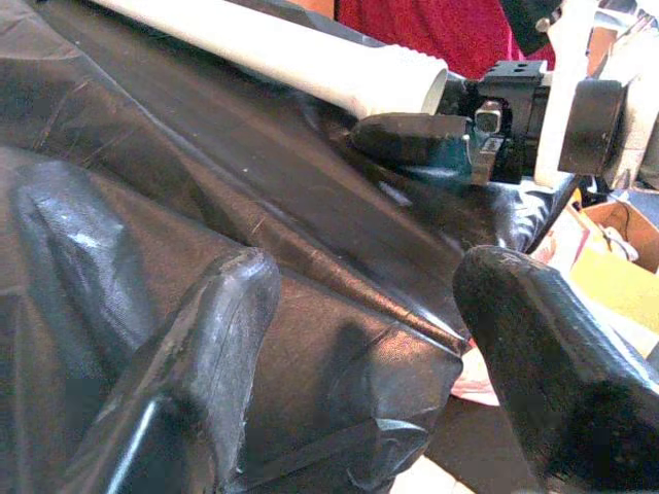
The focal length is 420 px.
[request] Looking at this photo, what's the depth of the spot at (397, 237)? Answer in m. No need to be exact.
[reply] About 0.18 meters from the camera.
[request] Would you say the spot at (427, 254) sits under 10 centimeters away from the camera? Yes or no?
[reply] No
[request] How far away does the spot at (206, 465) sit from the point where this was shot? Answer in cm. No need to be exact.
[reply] It's roughly 6 centimeters from the lens.
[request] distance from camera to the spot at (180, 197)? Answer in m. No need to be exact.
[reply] Roughly 0.16 meters from the viewpoint.
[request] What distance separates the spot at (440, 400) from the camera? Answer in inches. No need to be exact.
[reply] Its depth is about 5 inches.
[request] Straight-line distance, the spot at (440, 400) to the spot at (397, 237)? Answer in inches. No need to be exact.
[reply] Best guess: 3 inches.
